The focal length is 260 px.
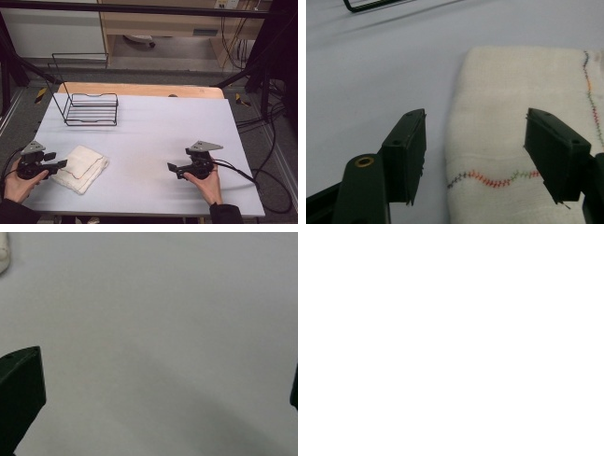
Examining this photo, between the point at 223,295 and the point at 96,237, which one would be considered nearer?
the point at 223,295

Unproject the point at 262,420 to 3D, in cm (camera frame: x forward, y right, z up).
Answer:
(13.8, 6.0, -4.0)

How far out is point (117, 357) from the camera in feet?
0.581

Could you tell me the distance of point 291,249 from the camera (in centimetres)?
21.1

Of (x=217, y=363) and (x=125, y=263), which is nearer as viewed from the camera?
(x=217, y=363)

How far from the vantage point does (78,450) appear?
0.475ft

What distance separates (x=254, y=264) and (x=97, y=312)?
0.134m

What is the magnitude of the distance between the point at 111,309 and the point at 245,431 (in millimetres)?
130

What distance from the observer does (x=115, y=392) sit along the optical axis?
0.531 feet

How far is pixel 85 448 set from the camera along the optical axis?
0.476ft

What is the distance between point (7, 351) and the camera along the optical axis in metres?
0.198

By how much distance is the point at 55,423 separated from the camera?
0.512 feet

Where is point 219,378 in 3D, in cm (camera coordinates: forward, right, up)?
(15.6, 4.3, -2.1)

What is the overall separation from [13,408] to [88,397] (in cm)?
9.1

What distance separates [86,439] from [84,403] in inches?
0.90

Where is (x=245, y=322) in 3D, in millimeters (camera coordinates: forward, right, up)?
(177, 66, 15)

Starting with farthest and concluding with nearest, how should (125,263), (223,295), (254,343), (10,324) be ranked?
(125,263)
(10,324)
(223,295)
(254,343)

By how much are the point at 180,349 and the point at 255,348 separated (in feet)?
0.156

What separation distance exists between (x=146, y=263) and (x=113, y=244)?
0.171 feet

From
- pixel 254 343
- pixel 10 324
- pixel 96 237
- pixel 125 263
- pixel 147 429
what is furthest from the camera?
pixel 96 237

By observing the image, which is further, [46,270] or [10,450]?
[46,270]

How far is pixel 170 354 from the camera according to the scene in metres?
0.172

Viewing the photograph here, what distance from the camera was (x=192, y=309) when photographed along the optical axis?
0.191 meters
